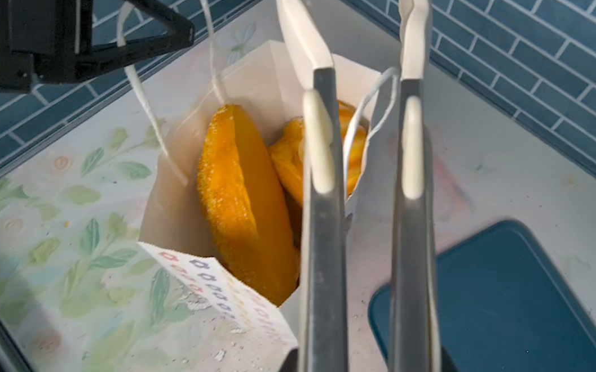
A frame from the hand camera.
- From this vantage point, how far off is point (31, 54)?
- 7.7 inches
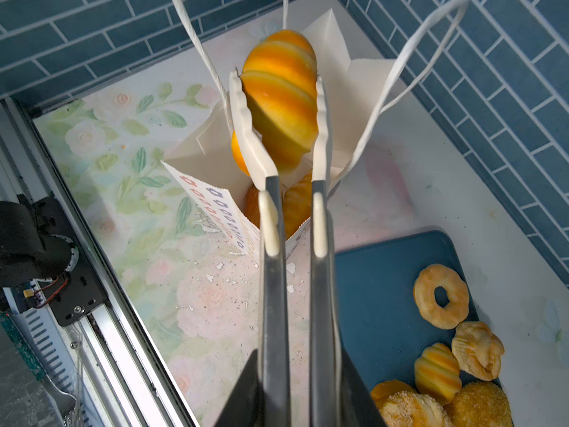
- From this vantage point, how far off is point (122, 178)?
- 18.2 inches
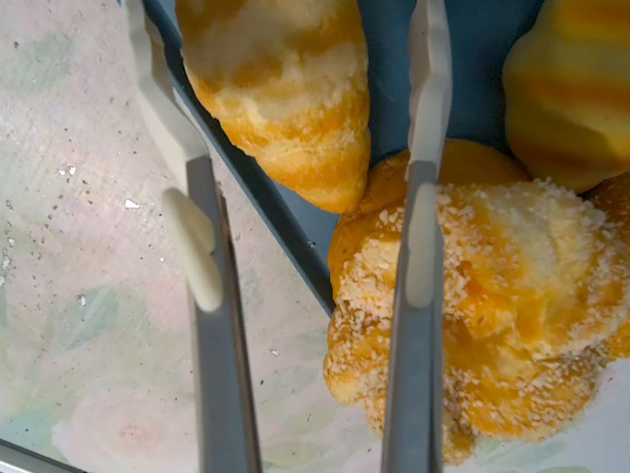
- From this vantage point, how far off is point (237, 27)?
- 6.1 inches
